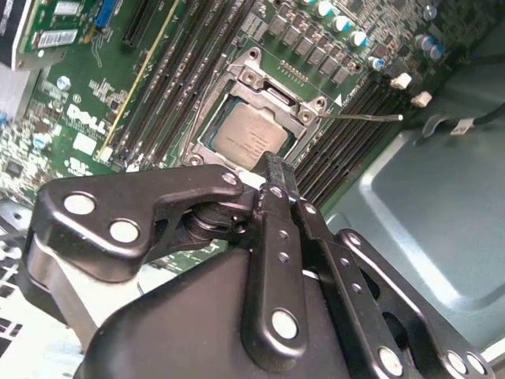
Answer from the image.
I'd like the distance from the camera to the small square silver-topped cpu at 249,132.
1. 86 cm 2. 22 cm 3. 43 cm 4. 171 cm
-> 2
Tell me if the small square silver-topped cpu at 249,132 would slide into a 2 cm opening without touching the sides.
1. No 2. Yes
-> 1
